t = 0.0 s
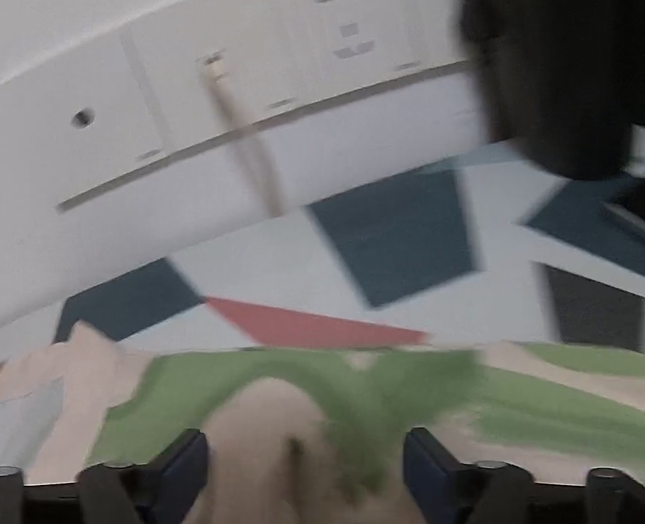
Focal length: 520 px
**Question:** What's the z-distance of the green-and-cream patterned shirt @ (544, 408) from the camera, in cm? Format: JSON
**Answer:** {"estimate_cm": 18.2}

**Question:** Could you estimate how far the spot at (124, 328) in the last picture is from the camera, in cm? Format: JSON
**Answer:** {"estimate_cm": 29.9}

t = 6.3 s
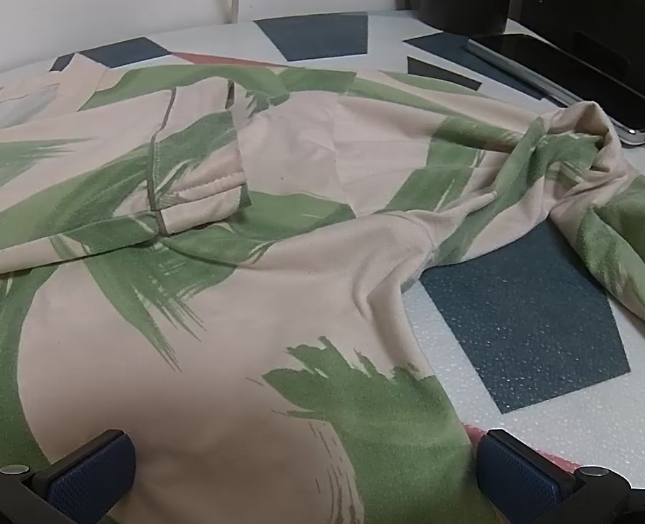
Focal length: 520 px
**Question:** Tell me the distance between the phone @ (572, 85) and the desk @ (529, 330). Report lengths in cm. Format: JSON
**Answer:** {"estimate_cm": 23.8}

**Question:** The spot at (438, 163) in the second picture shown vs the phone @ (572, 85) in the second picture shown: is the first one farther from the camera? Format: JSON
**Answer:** {"estimate": false}

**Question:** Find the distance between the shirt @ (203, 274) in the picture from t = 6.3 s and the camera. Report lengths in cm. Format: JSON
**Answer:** {"estimate_cm": 19.9}

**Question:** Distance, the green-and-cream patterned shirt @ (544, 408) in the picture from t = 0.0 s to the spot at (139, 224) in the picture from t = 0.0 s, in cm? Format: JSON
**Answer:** {"estimate_cm": 27.4}

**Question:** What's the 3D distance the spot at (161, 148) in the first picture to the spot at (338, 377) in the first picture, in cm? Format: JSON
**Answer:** {"estimate_cm": 18.9}

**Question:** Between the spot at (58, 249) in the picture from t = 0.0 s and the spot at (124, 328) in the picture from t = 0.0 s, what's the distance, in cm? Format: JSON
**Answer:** {"estimate_cm": 8.9}

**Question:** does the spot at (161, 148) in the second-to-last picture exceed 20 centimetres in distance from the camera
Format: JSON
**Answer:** {"estimate": true}

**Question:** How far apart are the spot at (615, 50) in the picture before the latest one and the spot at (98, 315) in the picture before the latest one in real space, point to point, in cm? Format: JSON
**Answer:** {"estimate_cm": 35.9}

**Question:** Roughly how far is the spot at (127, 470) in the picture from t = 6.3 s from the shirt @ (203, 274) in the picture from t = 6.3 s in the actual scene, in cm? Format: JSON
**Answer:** {"estimate_cm": 8.5}

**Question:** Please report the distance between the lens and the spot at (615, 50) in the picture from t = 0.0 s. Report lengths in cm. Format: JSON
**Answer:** {"estimate_cm": 26.3}

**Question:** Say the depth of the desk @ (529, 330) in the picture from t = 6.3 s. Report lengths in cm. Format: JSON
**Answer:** {"estimate_cm": 19.0}

